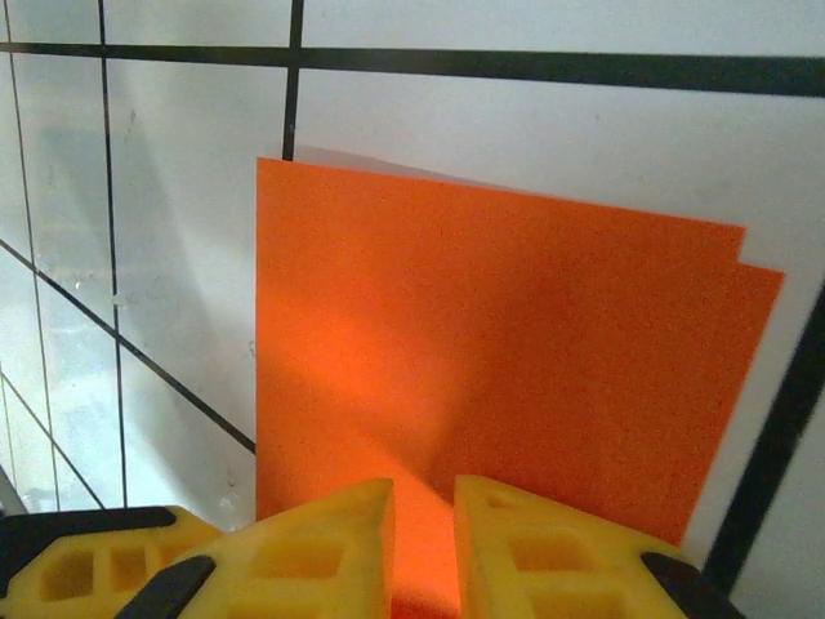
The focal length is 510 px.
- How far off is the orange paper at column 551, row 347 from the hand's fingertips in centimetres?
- about 3.8 centimeters
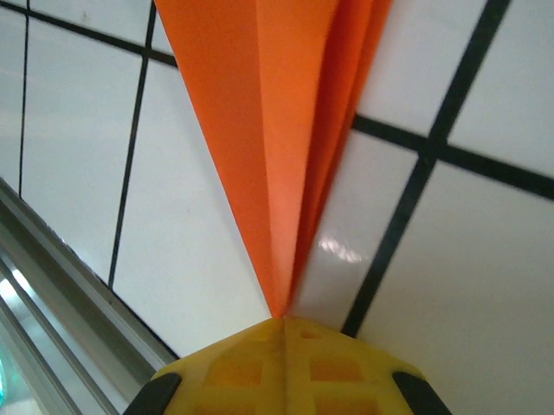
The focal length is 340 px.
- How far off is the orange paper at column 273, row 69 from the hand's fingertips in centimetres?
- about 7.0 centimeters
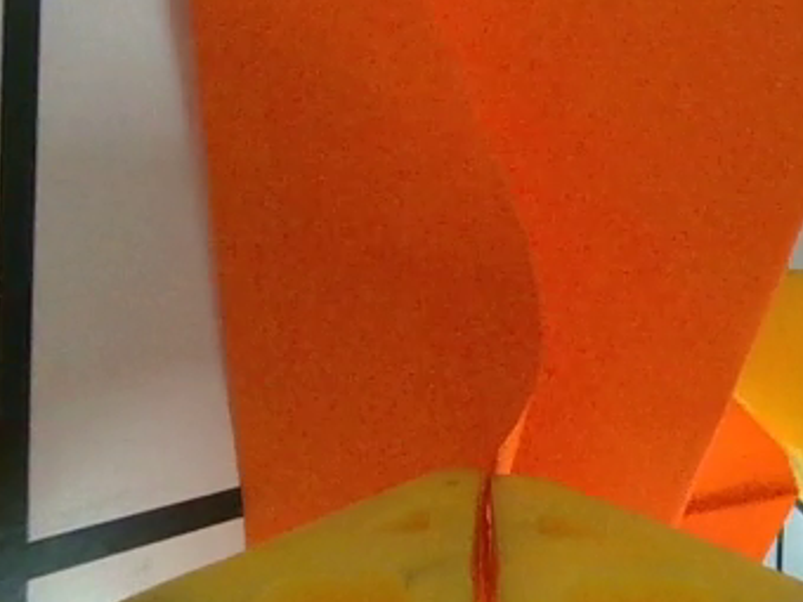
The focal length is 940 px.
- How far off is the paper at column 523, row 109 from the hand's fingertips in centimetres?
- about 4.4 centimeters
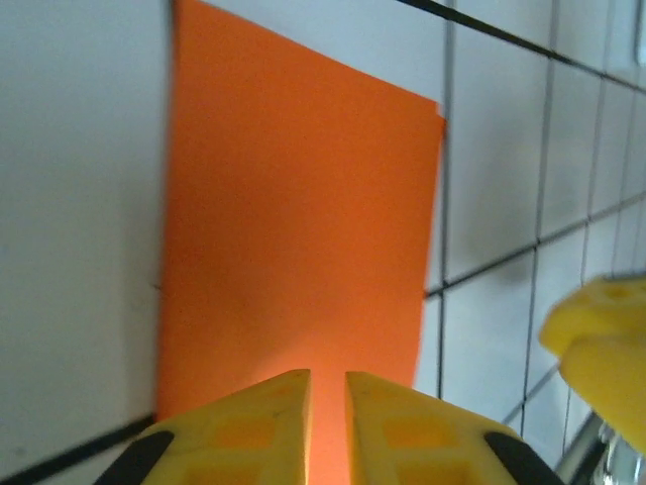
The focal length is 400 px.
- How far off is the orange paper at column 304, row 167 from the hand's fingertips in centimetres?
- about 5.5 centimeters
